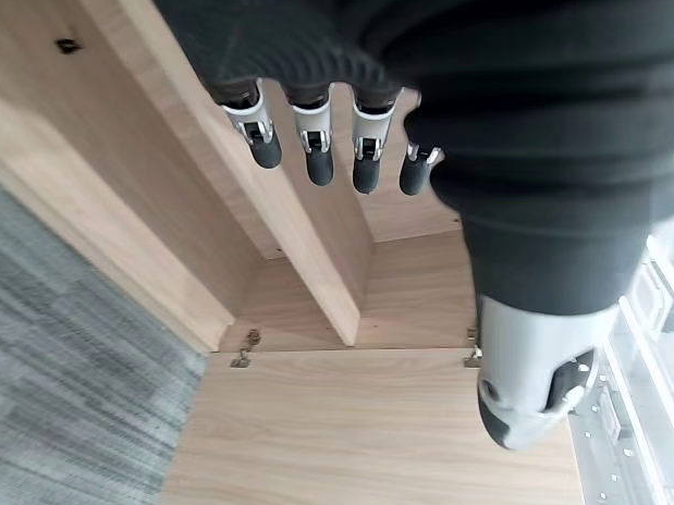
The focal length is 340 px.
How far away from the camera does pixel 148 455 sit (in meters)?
0.728

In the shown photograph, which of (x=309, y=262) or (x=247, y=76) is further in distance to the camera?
(x=309, y=262)

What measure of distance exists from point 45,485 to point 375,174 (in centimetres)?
78.1

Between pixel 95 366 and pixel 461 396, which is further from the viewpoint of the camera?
pixel 95 366

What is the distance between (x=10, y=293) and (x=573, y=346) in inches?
31.23

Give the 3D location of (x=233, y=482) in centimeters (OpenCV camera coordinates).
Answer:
(-19.9, 44.5, 63.4)

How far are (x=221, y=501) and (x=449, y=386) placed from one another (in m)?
0.481

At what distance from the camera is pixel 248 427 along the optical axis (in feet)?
2.267

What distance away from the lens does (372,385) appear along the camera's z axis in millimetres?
639

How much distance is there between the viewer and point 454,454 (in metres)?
0.522

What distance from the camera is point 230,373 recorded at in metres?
0.789

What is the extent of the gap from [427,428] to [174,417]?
1.932 ft

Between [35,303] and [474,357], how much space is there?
0.788 metres

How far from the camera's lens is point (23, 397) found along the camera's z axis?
22.27 inches

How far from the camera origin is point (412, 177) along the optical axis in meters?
0.158

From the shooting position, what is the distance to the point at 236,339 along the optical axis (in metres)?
0.846

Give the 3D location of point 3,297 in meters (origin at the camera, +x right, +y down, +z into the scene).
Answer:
(-0.555, 0.076, 0.572)

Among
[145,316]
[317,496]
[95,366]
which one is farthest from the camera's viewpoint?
[145,316]

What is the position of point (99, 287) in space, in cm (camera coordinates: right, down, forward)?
(-48.4, 7.3, 70.3)

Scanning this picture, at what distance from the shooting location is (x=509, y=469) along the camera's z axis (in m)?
0.486

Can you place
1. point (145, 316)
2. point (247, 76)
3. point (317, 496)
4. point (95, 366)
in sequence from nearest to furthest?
point (247, 76) < point (317, 496) < point (95, 366) < point (145, 316)

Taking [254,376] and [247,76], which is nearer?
[247,76]

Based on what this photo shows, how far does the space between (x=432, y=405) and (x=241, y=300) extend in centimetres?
57.3
